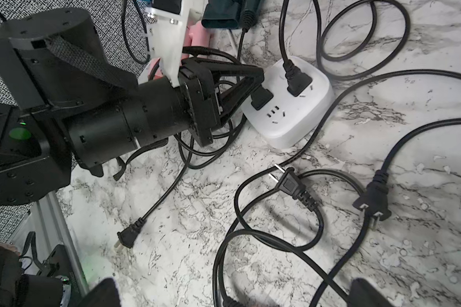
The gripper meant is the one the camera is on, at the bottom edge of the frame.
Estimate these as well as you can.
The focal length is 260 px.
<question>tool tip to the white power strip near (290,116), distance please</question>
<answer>23.5 centimetres</answer>
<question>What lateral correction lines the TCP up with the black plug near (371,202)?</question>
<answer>right: 11.7 centimetres</answer>
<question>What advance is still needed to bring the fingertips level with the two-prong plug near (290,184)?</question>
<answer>17.0 centimetres</answer>
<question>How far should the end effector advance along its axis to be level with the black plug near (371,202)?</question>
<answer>12.3 centimetres</answer>
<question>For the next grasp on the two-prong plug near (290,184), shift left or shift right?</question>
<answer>right</answer>
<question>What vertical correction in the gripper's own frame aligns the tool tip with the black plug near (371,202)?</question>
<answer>down: 5.4 centimetres</answer>
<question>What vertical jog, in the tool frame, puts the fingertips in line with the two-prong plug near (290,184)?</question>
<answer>down: 6.9 centimetres</answer>
